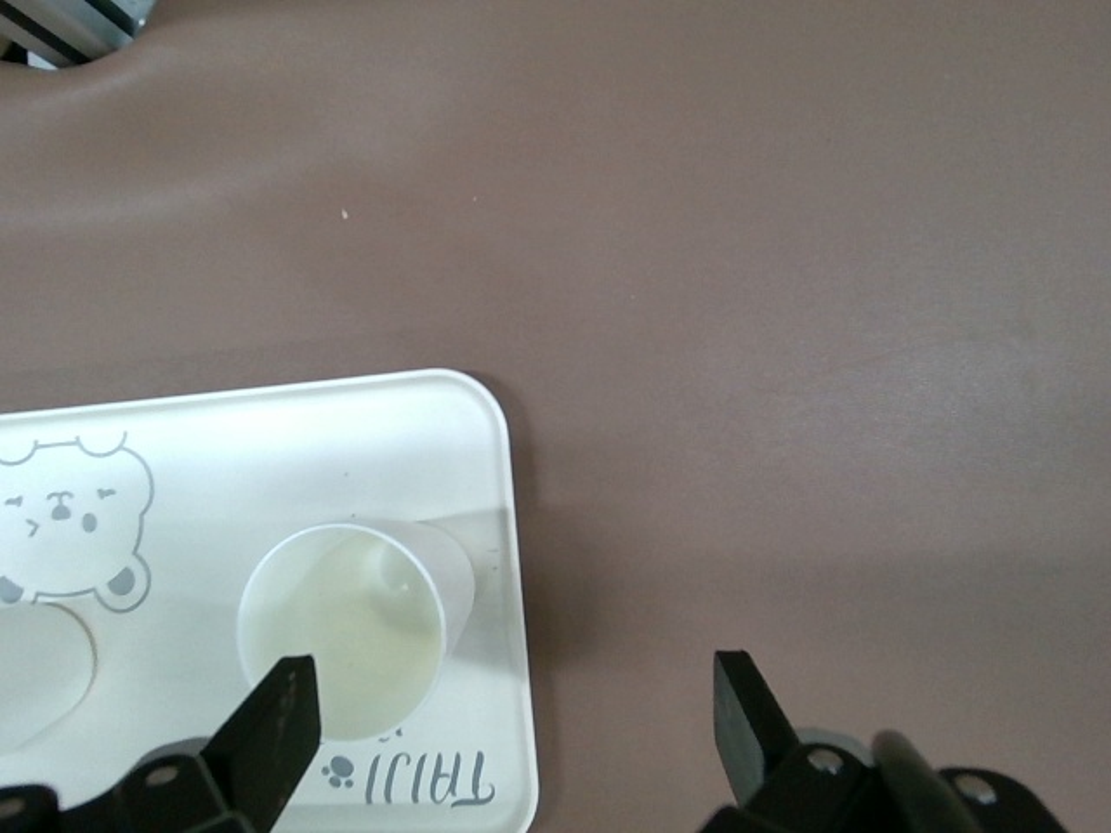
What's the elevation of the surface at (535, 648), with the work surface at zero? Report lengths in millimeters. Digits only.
0
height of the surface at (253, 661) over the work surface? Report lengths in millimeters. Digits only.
80
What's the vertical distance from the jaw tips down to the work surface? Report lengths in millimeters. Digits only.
144
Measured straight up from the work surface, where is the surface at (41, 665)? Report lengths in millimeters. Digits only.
30
